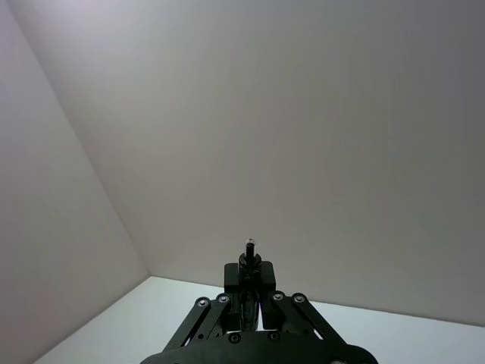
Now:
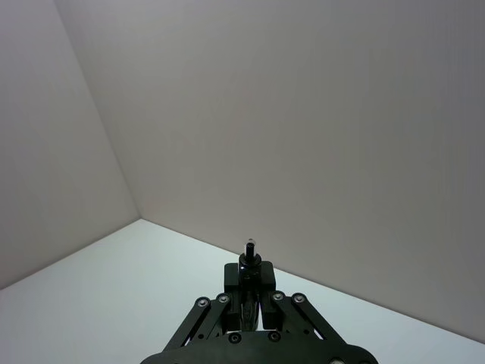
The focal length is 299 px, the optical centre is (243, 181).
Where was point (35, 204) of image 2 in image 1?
[54, 278]
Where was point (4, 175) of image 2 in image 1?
[25, 255]
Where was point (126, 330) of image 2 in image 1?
out of view
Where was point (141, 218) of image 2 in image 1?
[151, 275]
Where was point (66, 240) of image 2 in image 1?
[84, 309]
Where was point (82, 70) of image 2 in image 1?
[85, 152]
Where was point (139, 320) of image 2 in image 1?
out of view
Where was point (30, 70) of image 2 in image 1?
[43, 160]
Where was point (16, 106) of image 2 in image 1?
[32, 192]
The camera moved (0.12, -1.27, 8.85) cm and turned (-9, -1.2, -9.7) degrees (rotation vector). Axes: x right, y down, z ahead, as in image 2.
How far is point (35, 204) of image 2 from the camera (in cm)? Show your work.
Match in image 1: (54, 278)
Lens distortion: small
With the camera's turn undone = (54, 278) rotated by (9, 1.2, 9.7) degrees = (59, 197)
Parallax in x = 59 − 35 = 24 px
Pixels from centre = 59 − 243 = -184 px
Depth = (focal length × move right − pixels from centre × move ahead) / parallax = (299 × 0.12 − (-184) × 8.85) / 24 = (35.88 − (-1628.4)) / 24 = 1664.28 / 24 = 69.3 cm
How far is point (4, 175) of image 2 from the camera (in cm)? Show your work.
Match in image 1: (25, 255)
Lens distortion: small
With the camera's turn undone = (25, 255) rotated by (9, 1.2, 9.7) degrees = (33, 170)
Parallax in x = 33 − 4 = 29 px
Pixels from centre = 33 − 243 = -210 px
Depth = (focal length × move right − pixels from centre × move ahead) / parallax = (299 × 0.12 − (-210) × 8.85) / 29 = (35.88 − (-1858.5)) / 29 = 1894.38 / 29 = 65.3 cm
